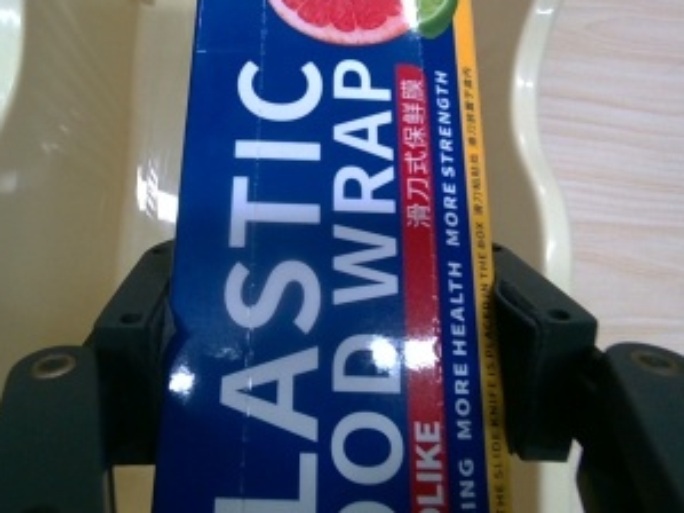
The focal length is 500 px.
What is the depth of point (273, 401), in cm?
7.7
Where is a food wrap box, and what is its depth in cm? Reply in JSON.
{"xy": [332, 408], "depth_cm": 7.7}
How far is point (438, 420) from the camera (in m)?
0.077
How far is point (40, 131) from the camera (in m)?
0.156
